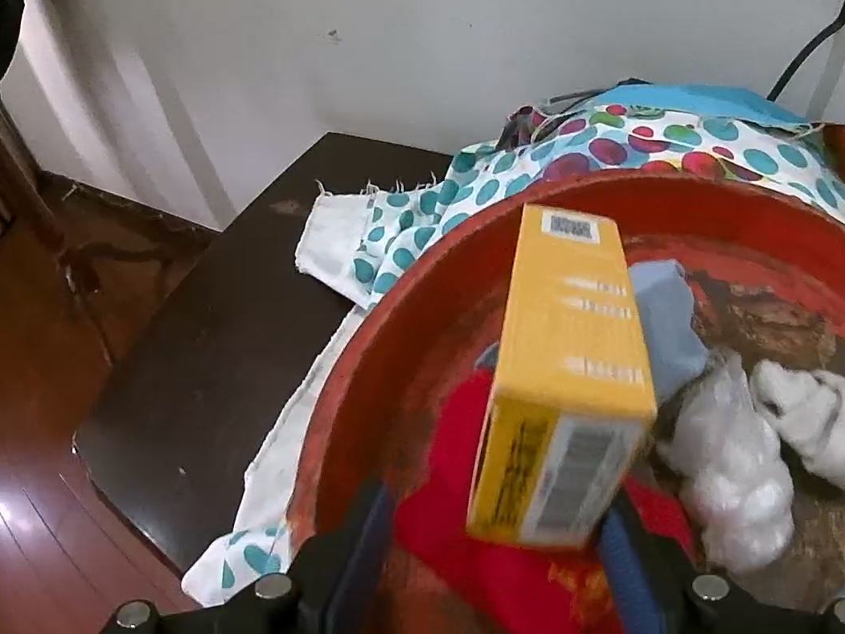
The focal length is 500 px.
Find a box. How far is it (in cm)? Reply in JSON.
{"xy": [572, 400], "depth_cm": 8.5}
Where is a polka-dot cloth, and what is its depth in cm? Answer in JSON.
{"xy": [814, 171], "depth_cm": 26.1}
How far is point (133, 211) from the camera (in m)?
1.134
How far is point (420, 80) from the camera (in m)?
0.459
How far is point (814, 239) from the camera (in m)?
0.223
